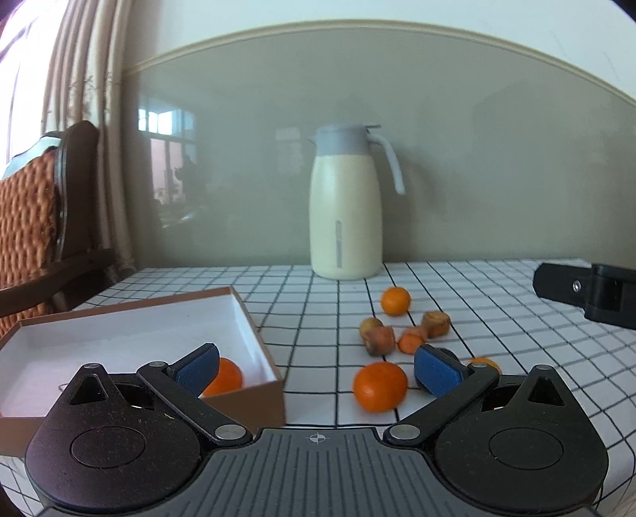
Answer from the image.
The range from the camera to point 266,261 is 0.66m.
Depth-wise, the grey lid at 342,141 exceeds the orange at 380,386 by 0.26m.
The distance from the camera to point 143,96 is 0.56m.
From the lens, point 317,64 is about 0.53m away.
From where the picture was taken, point 191,338 is about 0.32m away.
In the comparison between point 283,121 and point 181,267, the closer to the camera is point 283,121.
The distance between the lens and point 291,266 is 0.61m.
